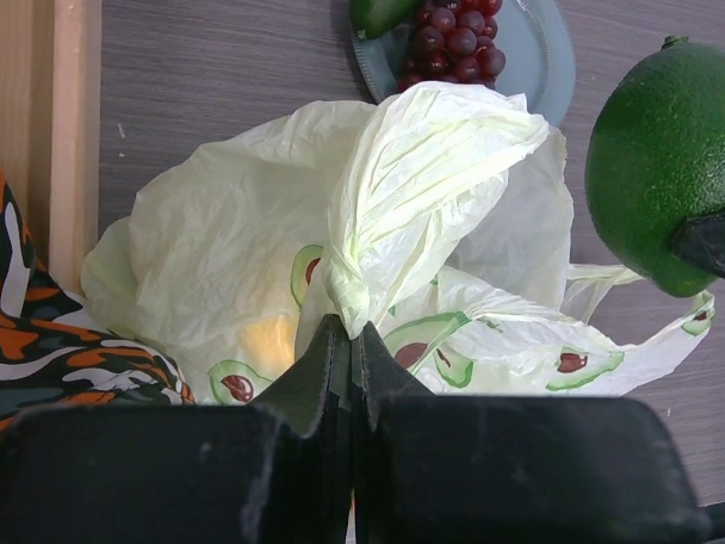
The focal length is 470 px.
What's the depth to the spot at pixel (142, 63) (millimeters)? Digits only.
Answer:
335
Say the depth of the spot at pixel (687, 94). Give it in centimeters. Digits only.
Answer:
15.1
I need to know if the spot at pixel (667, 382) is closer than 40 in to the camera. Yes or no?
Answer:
yes
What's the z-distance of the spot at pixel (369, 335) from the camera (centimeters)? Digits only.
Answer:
12.4
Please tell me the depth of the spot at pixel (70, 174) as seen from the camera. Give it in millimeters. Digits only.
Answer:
268
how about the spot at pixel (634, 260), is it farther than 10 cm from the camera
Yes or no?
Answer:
yes
